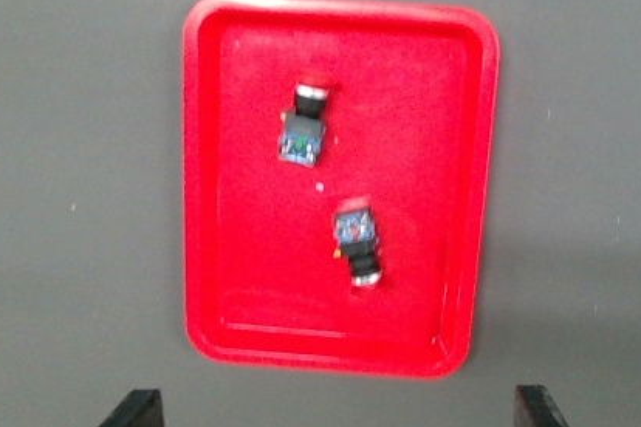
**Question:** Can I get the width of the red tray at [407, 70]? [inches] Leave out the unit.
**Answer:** 10.5

